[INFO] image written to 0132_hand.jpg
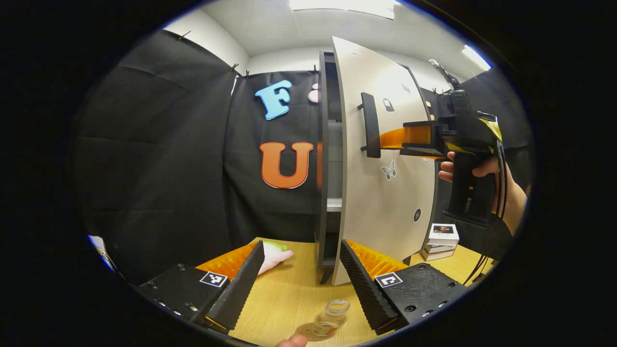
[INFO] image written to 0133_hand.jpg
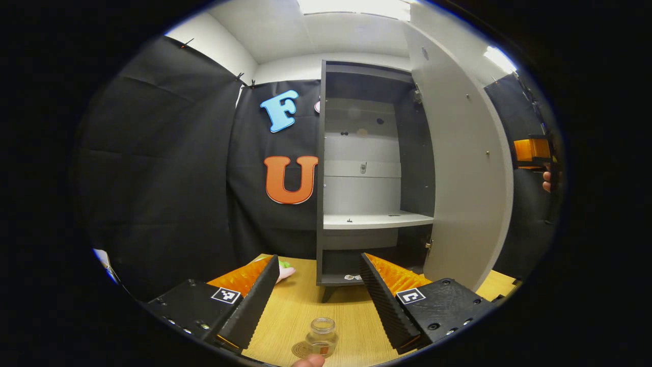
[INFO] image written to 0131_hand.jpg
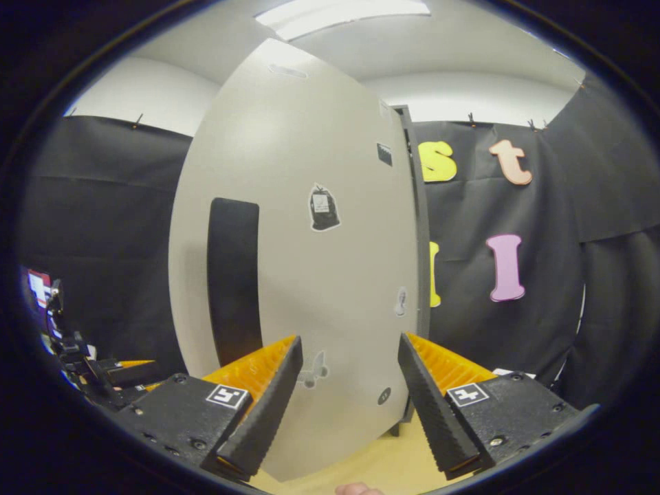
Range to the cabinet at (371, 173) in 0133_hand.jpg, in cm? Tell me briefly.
Close to 64.9cm.
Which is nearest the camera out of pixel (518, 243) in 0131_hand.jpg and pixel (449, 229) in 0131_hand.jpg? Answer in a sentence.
Pixel (518, 243) in 0131_hand.jpg is closer to the camera.
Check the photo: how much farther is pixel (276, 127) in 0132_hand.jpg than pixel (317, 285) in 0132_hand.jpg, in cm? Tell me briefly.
Approximately 43.8cm.
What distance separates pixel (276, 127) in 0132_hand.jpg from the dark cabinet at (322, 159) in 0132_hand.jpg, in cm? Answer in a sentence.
It's about 58.6cm.
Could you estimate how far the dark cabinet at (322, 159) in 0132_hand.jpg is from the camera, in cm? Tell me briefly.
Depth: 36.4cm.
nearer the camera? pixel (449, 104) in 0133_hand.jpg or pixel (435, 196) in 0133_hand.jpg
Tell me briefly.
Pixel (449, 104) in 0133_hand.jpg, by the look of it.
